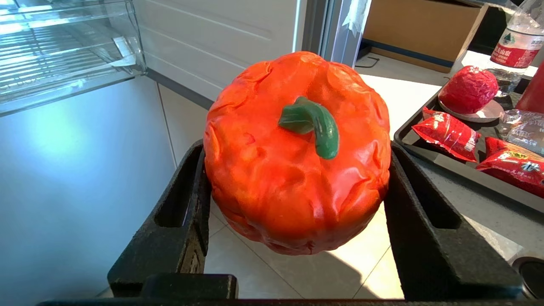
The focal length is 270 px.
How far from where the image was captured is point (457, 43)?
1.972ft

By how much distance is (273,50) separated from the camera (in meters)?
0.380

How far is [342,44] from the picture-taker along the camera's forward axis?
0.382 metres

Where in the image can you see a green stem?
(326, 136)
